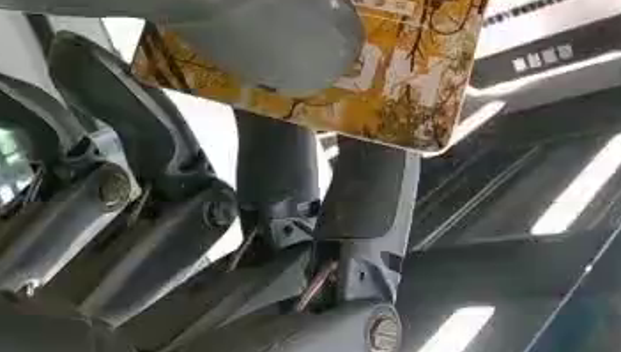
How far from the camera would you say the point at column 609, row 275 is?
319.3 centimetres.
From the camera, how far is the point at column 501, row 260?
369.3 centimetres.
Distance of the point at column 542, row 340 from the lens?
270.4 centimetres.
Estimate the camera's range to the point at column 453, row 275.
381.6 centimetres.
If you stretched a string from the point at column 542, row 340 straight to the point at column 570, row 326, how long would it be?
23.9 centimetres.
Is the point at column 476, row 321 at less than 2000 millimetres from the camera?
Nope.
